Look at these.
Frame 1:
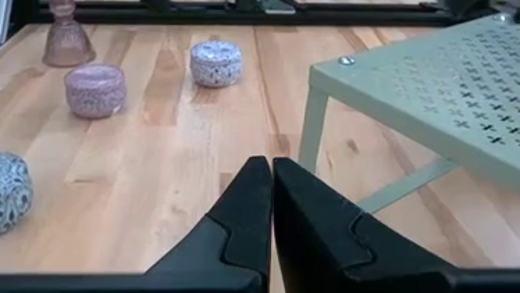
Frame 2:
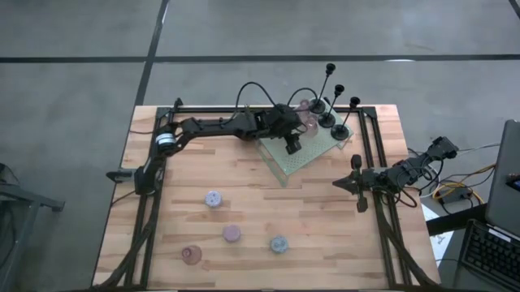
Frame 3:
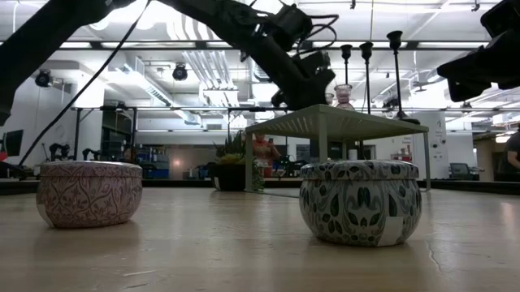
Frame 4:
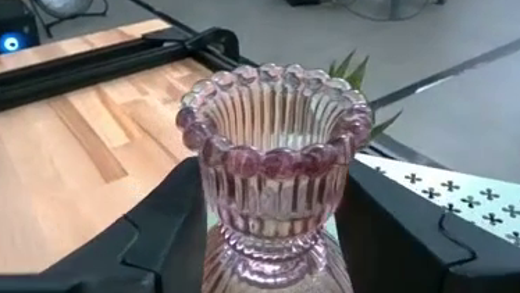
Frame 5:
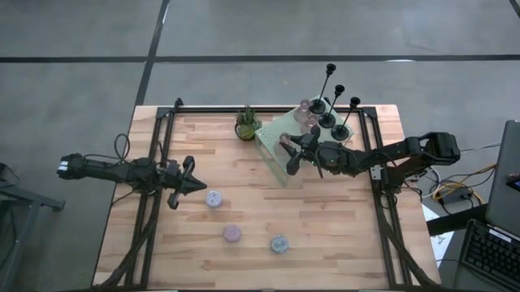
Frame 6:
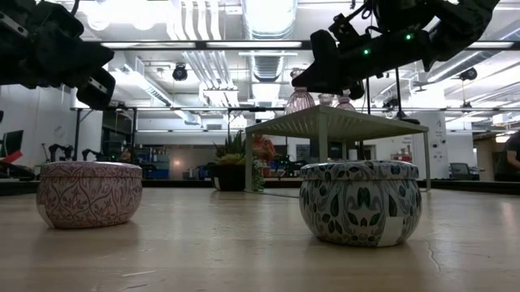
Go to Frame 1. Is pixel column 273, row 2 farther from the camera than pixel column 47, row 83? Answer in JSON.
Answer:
{"value": true}
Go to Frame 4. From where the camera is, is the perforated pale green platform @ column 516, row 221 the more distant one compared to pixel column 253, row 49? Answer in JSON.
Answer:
{"value": false}
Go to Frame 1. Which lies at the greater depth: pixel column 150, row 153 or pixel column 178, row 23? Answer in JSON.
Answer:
{"value": "pixel column 178, row 23"}
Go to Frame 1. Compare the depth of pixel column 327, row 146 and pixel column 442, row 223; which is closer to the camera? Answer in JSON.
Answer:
{"value": "pixel column 442, row 223"}
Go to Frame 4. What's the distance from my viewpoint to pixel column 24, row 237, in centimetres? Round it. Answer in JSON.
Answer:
{"value_cm": 36}
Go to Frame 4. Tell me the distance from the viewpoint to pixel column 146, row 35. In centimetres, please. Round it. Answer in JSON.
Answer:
{"value_cm": 67}
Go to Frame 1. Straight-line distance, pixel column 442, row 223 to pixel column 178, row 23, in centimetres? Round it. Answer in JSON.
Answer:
{"value_cm": 53}
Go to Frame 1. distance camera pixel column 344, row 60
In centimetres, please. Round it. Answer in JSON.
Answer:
{"value_cm": 27}
